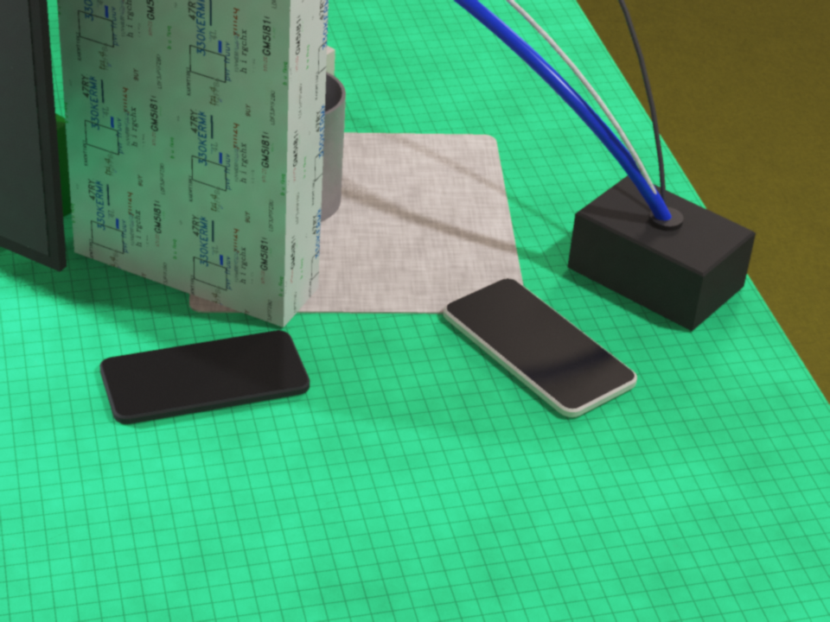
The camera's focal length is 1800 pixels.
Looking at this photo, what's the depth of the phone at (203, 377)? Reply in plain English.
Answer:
The estimated depth of the phone at (203, 377) from the camera is 1.35 m.
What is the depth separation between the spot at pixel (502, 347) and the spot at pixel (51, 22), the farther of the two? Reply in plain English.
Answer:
Relative to the camera, the spot at pixel (51, 22) is deeper than the spot at pixel (502, 347) by 0.36 m.
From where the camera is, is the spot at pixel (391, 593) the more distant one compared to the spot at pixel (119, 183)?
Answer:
No
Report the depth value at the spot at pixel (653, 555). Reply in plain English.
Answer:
The camera is separated from the spot at pixel (653, 555) by 1.25 m.
